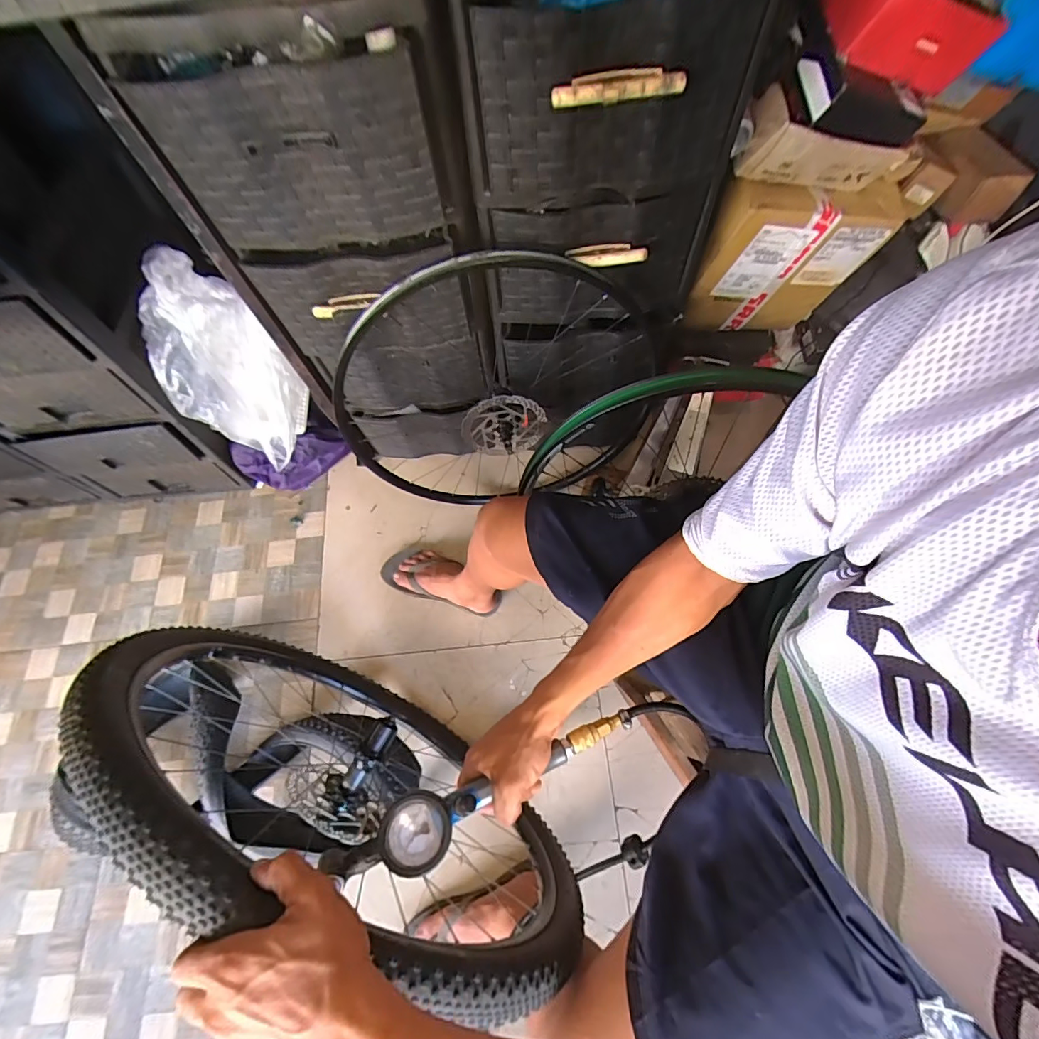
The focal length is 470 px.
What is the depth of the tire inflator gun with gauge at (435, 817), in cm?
47.0
